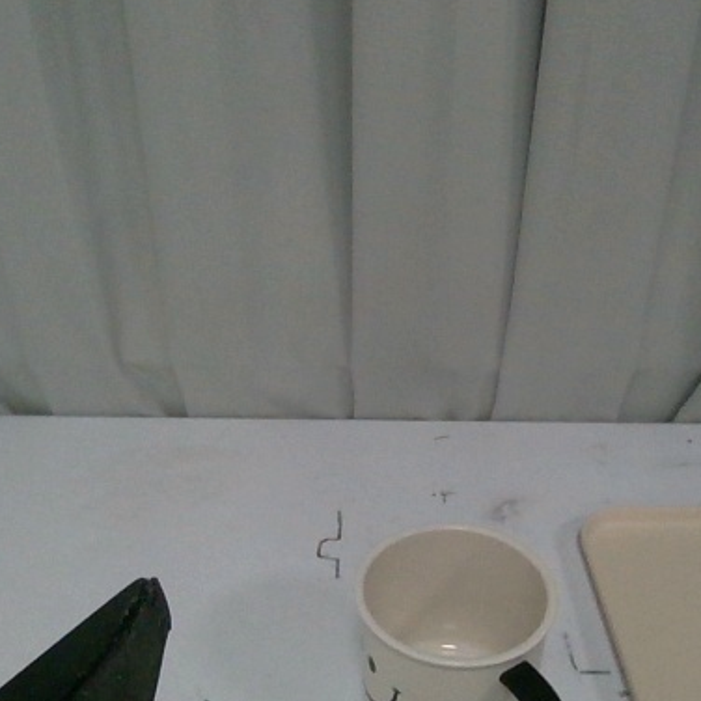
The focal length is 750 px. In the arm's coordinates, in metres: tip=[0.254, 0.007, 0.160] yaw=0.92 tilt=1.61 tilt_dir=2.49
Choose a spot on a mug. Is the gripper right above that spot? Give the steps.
Mug: at (448, 668)
Spot straight below the gripper: below the picture
Offset right in the picture ≈ 0.022 m
Offset up in the picture ≈ 0.148 m
Picture right, in the arm's axes = (cos(yaw), sin(yaw)) = (cos(0.92), sin(0.92)) = (0.606, 0.796)
Picture up, in the arm's axes = (-sin(yaw), cos(yaw)) = (-0.796, 0.606)
Move = offset right × picture right + offset up × picture up = 0.022 × (0.606, 0.796) + 0.148 × (-0.796, 0.606) = (-0.104, 0.107) m
Target = tip + move = (0.254, 0.007) + (-0.104, 0.107) = (0.150, 0.114) m
Distance to move = √((-0.104)² + 0.107²) = 0.149 m
Lined up (within 0.02 m)? 0.149 ≥ 0.02, so no
